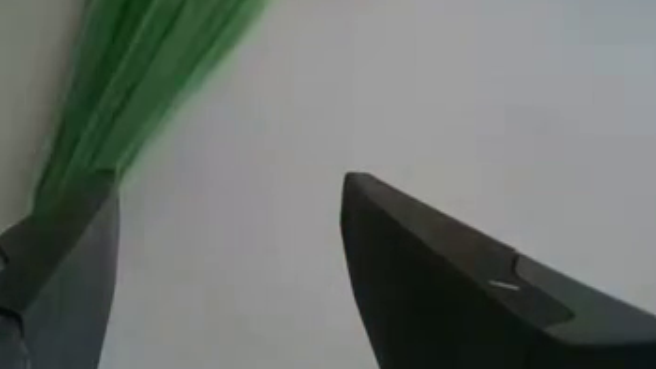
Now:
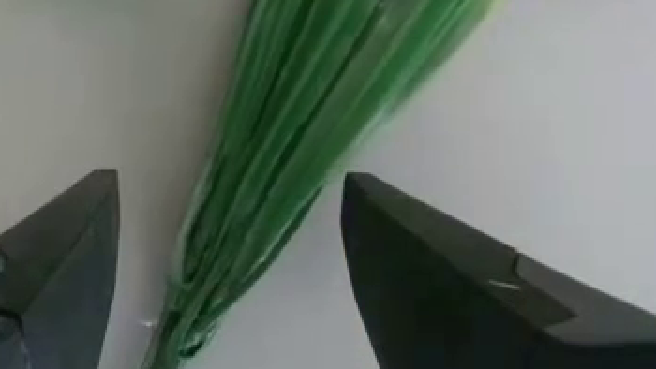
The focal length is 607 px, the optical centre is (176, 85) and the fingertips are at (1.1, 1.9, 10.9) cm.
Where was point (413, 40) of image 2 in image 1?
[209, 24]
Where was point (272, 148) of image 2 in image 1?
[104, 111]
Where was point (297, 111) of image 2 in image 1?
[122, 82]
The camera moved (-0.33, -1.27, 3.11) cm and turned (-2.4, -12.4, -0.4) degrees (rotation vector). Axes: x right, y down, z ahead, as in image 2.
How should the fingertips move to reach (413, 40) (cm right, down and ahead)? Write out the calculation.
Match in image 1: (209, 24)
Lens distortion: small
Corrected for the turn = (209, 24) rotated by (2.4, 12.4, 0.4) degrees = (346, -4)
Shift in x = 346 - 413 = -67 px
Pixels from centre = 346 - 176 = 170 px
Depth = (focal length × move right - pixels from centre × move ahead) / shift = (607 × (-0.33) - 170 × 3.11) / (-67) = (-200.31 - 528.7) / (-67) = -729.01 / (-67) = 10.9 cm
Right of the camera = (x - centre x) × depth / focal length = (413 - 176) × 10.9 / 607 = 4.3 cm
Down from the camera = (y - centre y) × depth / focal length = (40 - 85) × 10.9 / 607 = -0.8 cm
From the fingertips = (right, down, depth) - fingertips = (4.3, -0.8, 10.9) - (1.1, 1.9, 10.9) = (3.2, -2.7, 0.0) cm
Between the fingers? no
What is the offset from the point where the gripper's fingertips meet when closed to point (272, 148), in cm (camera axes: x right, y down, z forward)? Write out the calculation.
Match in image 1: (104, 111)
Lens distortion: small
Corrected for the turn = (104, 111) rotated by (2.4, 12.4, 0.4) degrees = (236, 85)
Shift in y = 85 - 148 = -63 px
Pixels from centre = 85 - 85 = 0 px
Depth = (focal length × move down - pixels from centre × move ahead) / shift = (607 × (-1.27) - 0 × 3.11) / (-63) = (-770.89 - 0) / (-63) = -770.89 / (-63) = 12.2 cm
Right of the camera = (x - centre x) × depth / focal length = (272 - 176) × 12.2 / 607 = 1.9 cm
Down from the camera = (y - centre y) × depth / focal length = (148 - 85) × 12.2 / 607 = 1.3 cm
From the fingertips = (right, down, depth) - fingertips = (1.9, 1.3, 12.2) - (1.1, 1.9, 10.9) = (0.8, -0.6, 1.3) cm
Between the fingers? maybe
